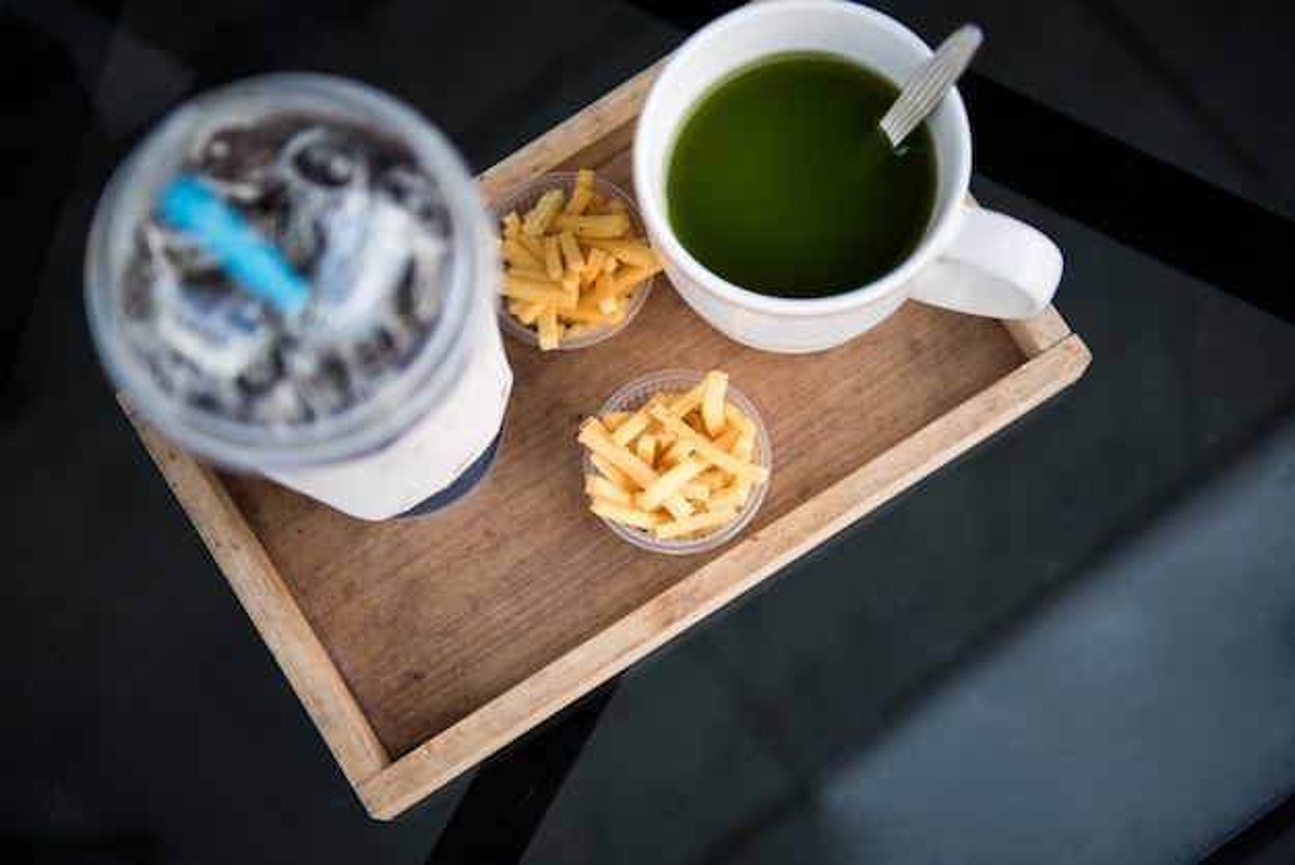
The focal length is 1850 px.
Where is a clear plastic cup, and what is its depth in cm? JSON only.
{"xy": [358, 323], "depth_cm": 47.5}
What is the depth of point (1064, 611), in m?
0.693
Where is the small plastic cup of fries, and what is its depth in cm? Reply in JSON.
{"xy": [677, 462], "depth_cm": 57.8}
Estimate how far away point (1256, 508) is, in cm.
69.3
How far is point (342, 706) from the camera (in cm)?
57.0
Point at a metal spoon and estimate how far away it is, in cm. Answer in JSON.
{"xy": [931, 83], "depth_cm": 52.2}
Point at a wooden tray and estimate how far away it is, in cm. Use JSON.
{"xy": [532, 537], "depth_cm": 59.5}
